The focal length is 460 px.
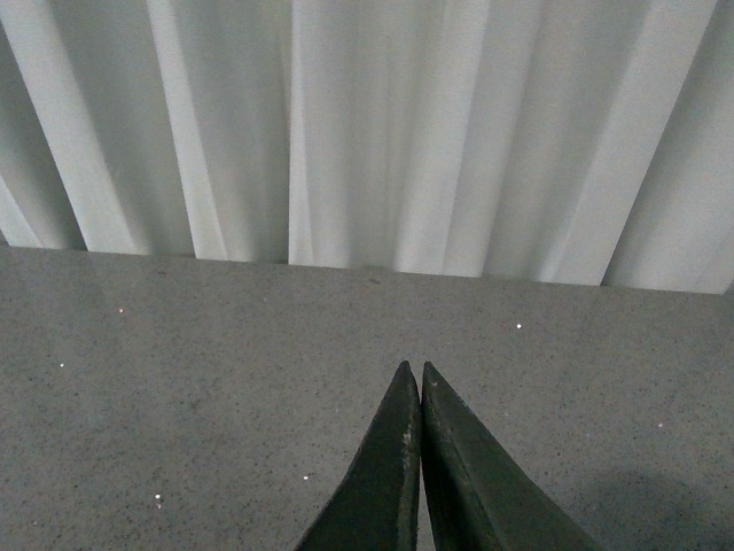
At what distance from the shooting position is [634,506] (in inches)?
14.41

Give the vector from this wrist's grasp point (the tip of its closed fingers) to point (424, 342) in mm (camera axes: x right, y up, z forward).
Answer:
(58, -47, 421)

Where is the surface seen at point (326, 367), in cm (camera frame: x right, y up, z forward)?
(-4.2, -9.0, 48.4)

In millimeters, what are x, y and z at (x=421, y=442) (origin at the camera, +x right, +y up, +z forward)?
(10, -29, 84)

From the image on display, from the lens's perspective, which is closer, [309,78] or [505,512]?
[505,512]

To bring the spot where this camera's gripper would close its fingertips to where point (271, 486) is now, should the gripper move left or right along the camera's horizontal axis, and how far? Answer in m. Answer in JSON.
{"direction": "left", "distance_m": 0.086}

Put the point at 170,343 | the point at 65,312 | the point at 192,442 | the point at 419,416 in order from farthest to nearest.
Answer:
the point at 65,312 > the point at 170,343 > the point at 192,442 > the point at 419,416

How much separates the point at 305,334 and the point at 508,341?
23.5 cm

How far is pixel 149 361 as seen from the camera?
484 mm

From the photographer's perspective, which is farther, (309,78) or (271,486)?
(309,78)

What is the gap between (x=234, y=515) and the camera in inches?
13.68

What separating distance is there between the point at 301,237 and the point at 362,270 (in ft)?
0.32

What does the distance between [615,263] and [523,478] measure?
0.65m

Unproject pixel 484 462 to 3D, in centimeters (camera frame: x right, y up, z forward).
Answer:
(1.8, -2.7, 6.9)

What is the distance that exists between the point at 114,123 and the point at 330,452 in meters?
0.46

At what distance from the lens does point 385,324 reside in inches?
21.58

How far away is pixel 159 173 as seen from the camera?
0.60m

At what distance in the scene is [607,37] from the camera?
464mm

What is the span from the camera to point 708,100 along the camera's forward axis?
488mm

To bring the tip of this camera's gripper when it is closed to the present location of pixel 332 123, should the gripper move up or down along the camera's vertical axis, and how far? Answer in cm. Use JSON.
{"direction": "up", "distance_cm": 20.0}

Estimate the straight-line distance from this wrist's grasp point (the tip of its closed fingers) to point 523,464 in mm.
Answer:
347

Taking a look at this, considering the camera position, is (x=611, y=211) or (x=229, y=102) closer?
(x=229, y=102)

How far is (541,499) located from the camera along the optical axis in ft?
0.21

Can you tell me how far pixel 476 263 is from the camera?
0.62m

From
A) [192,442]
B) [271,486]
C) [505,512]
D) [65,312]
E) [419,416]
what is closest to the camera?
[505,512]

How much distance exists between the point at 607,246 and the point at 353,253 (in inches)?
13.16

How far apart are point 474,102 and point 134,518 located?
497 millimetres
